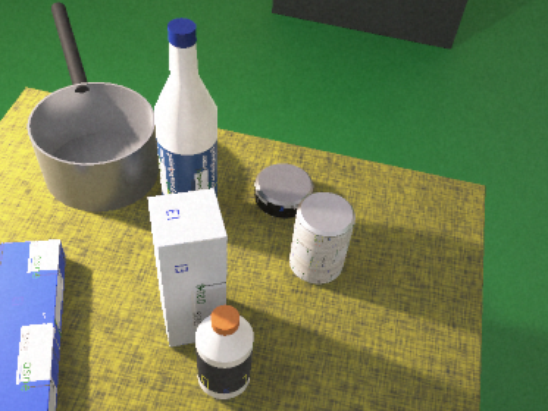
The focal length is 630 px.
viewer distance to the box located at [188, 260] - 64.8 cm
the spot at pixel [33, 288] distance from lens - 76.7 cm
camera-to-bottle located at [224, 353] distance - 65.7 cm
straight-line distance the box located at [188, 260] to the bottle located at [224, 353] - 10.5 cm
distance to the spot at pixel [102, 126] minus distance to the spot at pixel [440, 398] - 25.4 cm
